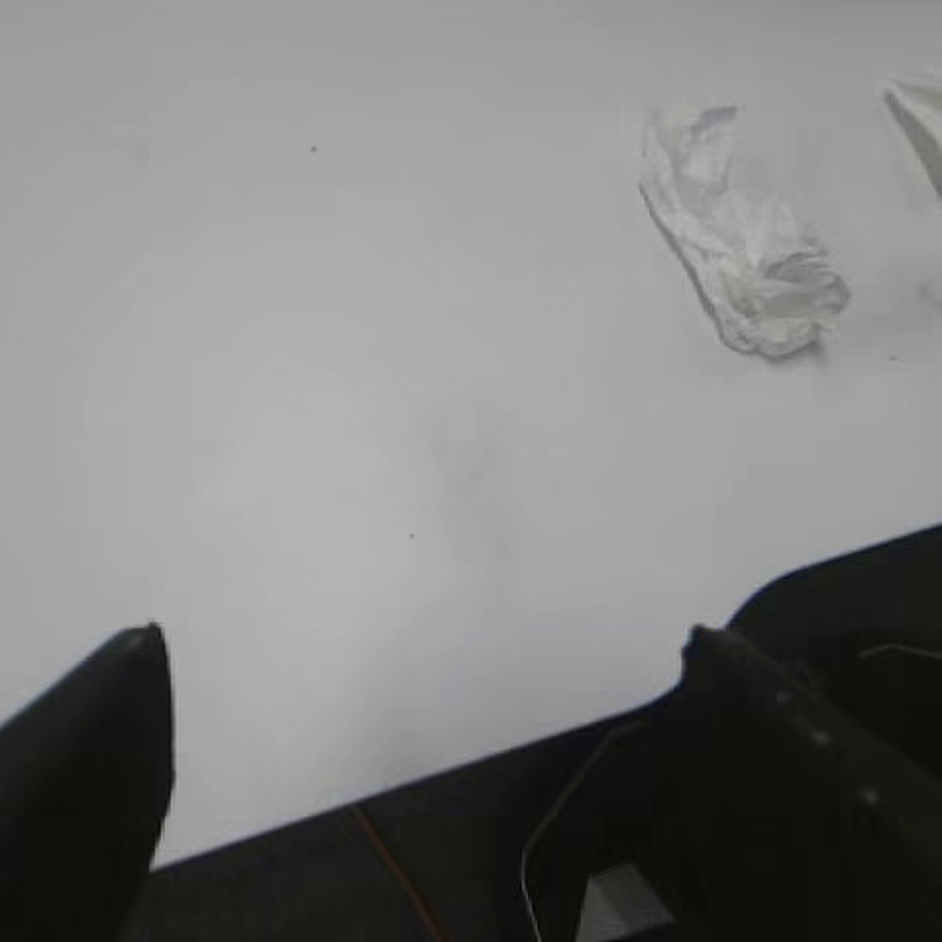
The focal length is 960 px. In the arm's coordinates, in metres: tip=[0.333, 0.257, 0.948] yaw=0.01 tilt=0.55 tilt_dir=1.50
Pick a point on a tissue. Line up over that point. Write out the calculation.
Tissue: at (768, 285)
Going straight down, the gripper lands at: (383, 657)
Error right in the picture ≈ 0.131 m
Error up in the picture ≈ 0.129 m
Picture right, in the arm's axes = (cos(yaw), sin(yaw)) = (cos(0.01), sin(0.01)) = (1.000, 0.010)
Picture up, in the arm's axes = (-sin(yaw), cos(yaw)) = (-0.010, 1.000)
Move = error right × picture right + error up × picture up = 0.131 × (1.000, 0.010) + 0.129 × (-0.010, 1.000) = (0.130, 0.130) m
New position = tip + move = (0.333, 0.257) + (0.130, 0.130) = (0.463, 0.387) m
Length of the move = √(0.130² + 0.130²) = 0.184 m
Lined up before the move (within 0.02 m)? 0.184 ≥ 0.02, so no
